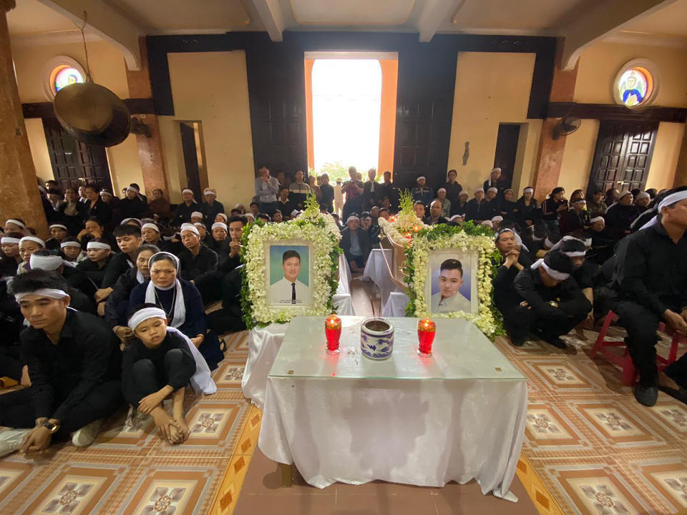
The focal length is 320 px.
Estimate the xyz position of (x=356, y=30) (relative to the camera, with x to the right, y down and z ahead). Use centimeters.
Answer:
(31, -569, 793)

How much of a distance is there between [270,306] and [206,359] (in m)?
1.18

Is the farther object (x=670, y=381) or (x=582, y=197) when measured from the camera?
(x=582, y=197)

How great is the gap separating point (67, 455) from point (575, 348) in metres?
5.00

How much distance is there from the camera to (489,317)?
8.29 ft

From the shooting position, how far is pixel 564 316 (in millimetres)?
3562

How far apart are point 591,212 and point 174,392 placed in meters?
9.74

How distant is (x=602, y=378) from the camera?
325cm

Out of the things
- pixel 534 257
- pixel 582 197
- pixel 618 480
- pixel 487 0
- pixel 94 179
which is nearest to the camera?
pixel 618 480

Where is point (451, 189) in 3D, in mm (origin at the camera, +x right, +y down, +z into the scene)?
(2892, -1816, 8508)

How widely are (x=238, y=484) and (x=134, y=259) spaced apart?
274cm

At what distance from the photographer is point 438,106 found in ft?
27.9

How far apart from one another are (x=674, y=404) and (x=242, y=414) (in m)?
3.91

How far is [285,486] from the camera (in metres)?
2.04

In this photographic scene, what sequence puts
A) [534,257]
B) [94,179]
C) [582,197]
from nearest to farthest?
[534,257], [582,197], [94,179]

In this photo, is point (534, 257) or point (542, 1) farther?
point (542, 1)

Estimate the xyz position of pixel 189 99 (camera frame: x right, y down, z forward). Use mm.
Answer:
(-4156, -4252, 8539)

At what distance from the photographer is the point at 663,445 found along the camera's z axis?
8.13 ft

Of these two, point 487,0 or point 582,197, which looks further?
point 582,197

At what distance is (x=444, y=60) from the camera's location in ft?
26.8

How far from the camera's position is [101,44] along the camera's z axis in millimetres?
8602

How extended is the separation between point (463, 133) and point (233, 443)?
353 inches

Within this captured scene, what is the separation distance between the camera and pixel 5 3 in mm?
4844
